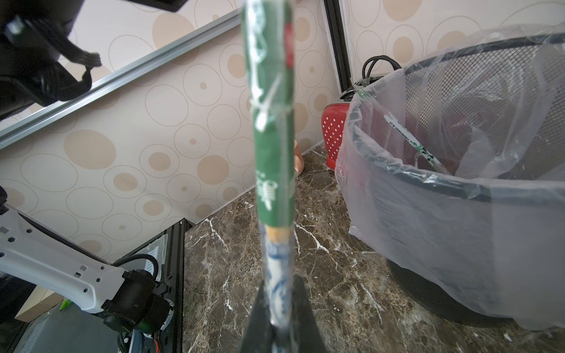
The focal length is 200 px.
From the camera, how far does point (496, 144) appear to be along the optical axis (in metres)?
0.260

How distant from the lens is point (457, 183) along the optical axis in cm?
12.4

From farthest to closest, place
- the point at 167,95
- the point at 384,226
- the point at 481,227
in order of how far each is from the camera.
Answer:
the point at 167,95
the point at 384,226
the point at 481,227

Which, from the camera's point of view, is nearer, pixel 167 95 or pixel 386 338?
pixel 386 338

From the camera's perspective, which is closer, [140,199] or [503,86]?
[503,86]

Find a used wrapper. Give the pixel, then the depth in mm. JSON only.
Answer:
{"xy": [412, 143], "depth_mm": 243}

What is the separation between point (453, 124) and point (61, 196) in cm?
90.0

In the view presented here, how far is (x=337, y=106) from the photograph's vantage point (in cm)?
44.5

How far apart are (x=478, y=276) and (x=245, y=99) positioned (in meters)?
0.612

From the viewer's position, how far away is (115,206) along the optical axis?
1.985 ft

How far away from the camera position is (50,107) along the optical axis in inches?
17.35

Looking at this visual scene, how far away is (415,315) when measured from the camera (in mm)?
295

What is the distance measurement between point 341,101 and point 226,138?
1.242 ft

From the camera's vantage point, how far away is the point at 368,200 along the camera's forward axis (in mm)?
203

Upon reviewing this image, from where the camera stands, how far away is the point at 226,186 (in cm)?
71.9

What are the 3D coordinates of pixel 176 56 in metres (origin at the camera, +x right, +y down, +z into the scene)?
(-0.258, -0.272, 0.482)

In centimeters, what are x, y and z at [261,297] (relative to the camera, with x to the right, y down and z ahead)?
(-0.8, 4.4, 7.7)

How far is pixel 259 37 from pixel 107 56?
62.8 centimetres
